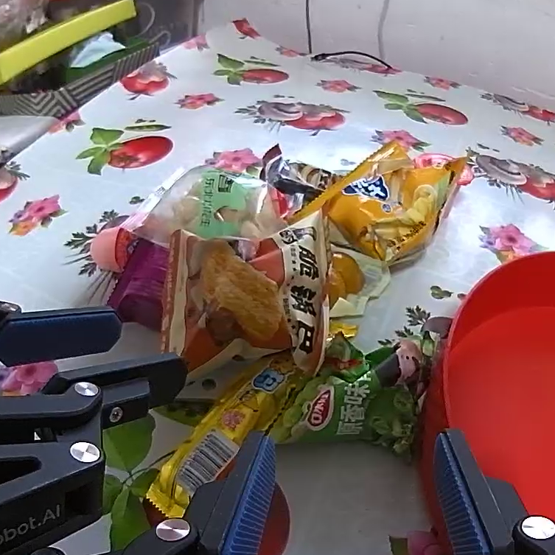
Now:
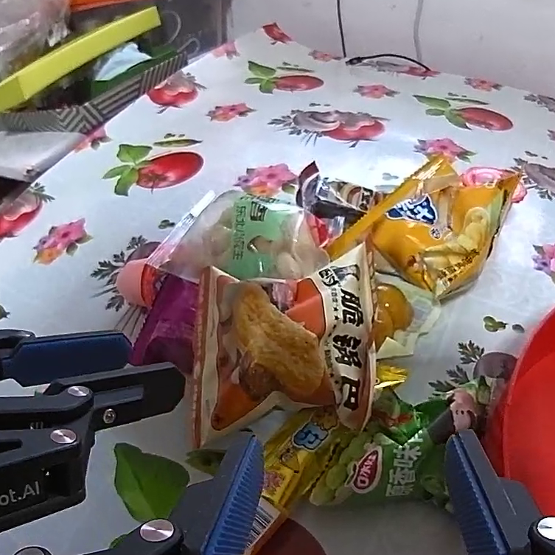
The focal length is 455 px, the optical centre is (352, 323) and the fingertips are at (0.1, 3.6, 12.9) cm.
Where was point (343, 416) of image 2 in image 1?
[299, 360]
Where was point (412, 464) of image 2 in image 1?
[361, 402]
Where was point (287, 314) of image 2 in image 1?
[250, 263]
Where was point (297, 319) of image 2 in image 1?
[259, 268]
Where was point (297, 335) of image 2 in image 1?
[258, 282]
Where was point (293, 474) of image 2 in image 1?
[253, 413]
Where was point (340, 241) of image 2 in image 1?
[299, 213]
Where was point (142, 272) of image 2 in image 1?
[116, 236]
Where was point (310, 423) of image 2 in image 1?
[269, 368]
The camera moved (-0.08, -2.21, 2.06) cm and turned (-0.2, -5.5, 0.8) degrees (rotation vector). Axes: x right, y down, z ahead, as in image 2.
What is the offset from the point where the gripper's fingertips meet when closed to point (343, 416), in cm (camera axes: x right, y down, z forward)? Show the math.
In image 1: (299, 360)
Lens distortion: small
With the camera's turn undone = (299, 360) rotated by (0.2, 5.5, -0.8) degrees = (343, 359)
Shift in y = 359 - 416 = -57 px
Pixels from centre = 359 - 323 = 36 px
Depth = (focal length × move down - pixels from centre × move ahead) / shift = (455 × (-2.21) - 36 × 2.06) / (-57) = (-1005.55 - 74.16) / (-57) = -1079.71 / (-57) = 18.9 cm
Right of the camera = (x - centre x) × depth / focal length = (343 - 352) × 18.9 / 455 = -0.4 cm
Down from the camera = (y - centre y) × depth / focal length = (416 - 323) × 18.9 / 455 = 3.9 cm
Offset = (right, down, depth) - fingertips = (-0.4, 3.9, 18.9) - (0.1, 3.6, 12.9) = (-0.5, 0.3, 6.0) cm
Would the fingertips close on that exact spot? no
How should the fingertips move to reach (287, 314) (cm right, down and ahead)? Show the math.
In image 1: (250, 263)
Lens distortion: small
With the camera's turn undone = (250, 263) rotated by (0.2, 5.5, -0.8) degrees = (294, 264)
Shift in y = 264 - 314 = -50 px
Pixels from centre = 264 - 323 = -59 px
Depth = (focal length × move down - pixels from centre × move ahead) / shift = (455 × (-2.21) - (-59) × 2.06) / (-50) = (-1005.55 - (-121.54)) / (-50) = -884.01 / (-50) = 17.7 cm
Right of the camera = (x - centre x) × depth / focal length = (287 - 352) × 17.7 / 455 = -2.5 cm
Down from the camera = (y - centre y) × depth / focal length = (314 - 323) × 17.7 / 455 = -0.4 cm
Offset = (right, down, depth) - fingertips = (-2.5, -0.4, 17.7) - (0.1, 3.6, 12.9) = (-2.6, -4.0, 4.8) cm
Would the fingertips close on that exact spot? no
